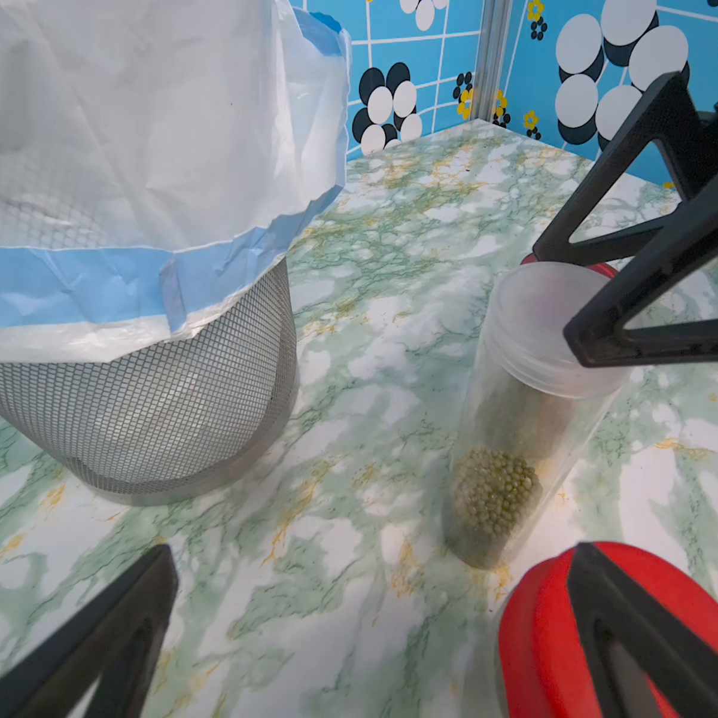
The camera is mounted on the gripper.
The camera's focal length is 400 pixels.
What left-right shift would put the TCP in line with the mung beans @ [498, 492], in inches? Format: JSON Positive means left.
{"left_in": -2.6}
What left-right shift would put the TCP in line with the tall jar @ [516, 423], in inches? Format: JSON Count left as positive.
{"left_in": -2.4}
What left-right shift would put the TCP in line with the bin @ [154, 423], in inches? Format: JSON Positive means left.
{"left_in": 4.8}
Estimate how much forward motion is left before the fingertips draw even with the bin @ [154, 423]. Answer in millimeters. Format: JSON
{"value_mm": 124}
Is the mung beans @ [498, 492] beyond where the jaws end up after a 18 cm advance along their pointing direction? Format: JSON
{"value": false}
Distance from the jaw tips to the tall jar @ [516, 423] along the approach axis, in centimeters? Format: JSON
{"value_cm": 6.7}
